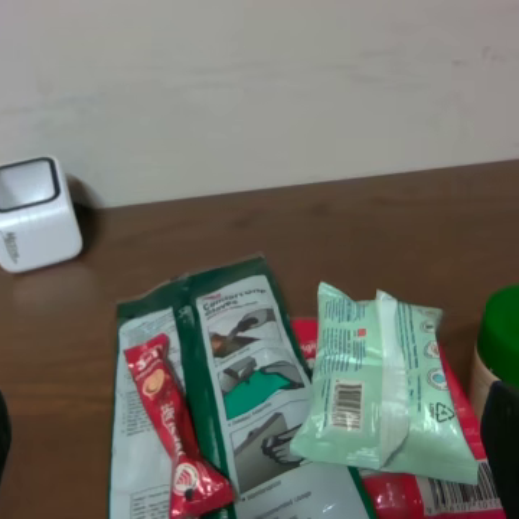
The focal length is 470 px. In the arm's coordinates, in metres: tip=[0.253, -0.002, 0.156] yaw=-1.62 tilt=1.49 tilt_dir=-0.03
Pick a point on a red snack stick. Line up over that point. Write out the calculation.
Red snack stick: at (201, 488)
Where the gripper would land: below the picture
Error right in the picture: about -0.039 m
Error up in the picture: about 0.079 m
Picture right, in the arm's axes = (cos(yaw), sin(yaw)) = (cos(-1.62), sin(-1.62)) = (-0.049, -0.999)
Picture up, in the arm's axes = (-sin(yaw), cos(yaw)) = (0.999, -0.049)
Move = error right * picture right + error up * picture up = -0.039 * (-0.049, -0.999) + 0.079 * (0.999, -0.049) = (0.081, 0.035) m
Goal = tip + move = (0.253, -0.002) + (0.081, 0.035) = (0.334, 0.033) m
Distance to move = sqrt(0.081^2 + 0.035^2) = 0.088 m
Already lined up (within 0.02 m)? 0.088 >= 0.02, so no
